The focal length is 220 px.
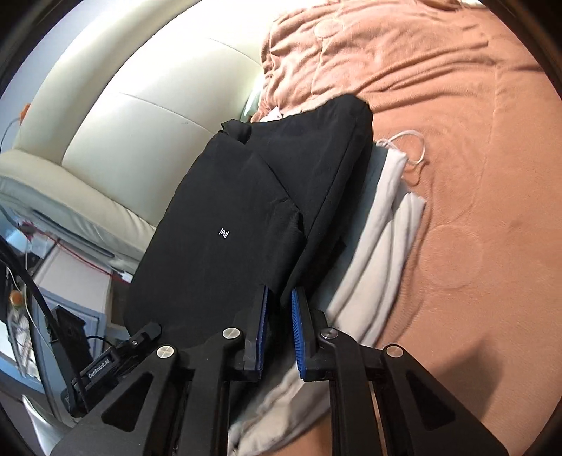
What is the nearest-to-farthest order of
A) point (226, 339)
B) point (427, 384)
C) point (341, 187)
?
point (427, 384), point (226, 339), point (341, 187)

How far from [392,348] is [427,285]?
9.6 cm

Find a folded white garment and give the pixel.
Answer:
(383,224)

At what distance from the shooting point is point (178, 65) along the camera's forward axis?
49.9 cm

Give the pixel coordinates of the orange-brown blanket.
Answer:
[457,140]

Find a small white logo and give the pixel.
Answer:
(223, 232)

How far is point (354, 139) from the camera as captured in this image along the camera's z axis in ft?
0.397

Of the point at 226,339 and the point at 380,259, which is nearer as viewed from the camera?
the point at 226,339

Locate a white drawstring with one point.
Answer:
(424, 147)

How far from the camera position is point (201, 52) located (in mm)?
522

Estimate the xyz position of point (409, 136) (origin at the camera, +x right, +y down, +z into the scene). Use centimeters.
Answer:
(15.6, -11.4, 20.6)

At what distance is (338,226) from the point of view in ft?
0.412

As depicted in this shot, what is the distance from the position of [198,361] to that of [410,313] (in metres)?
0.143

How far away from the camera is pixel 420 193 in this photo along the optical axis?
0.556 feet

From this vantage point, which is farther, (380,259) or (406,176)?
(406,176)

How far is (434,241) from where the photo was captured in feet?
0.472

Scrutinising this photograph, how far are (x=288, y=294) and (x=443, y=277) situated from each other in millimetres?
119

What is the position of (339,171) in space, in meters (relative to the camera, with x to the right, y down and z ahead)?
(0.036, -0.036, 0.121)

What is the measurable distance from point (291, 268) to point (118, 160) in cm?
62.5

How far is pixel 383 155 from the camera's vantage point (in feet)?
0.440

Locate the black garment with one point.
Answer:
(238, 224)

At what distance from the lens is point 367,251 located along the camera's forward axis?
0.132 meters
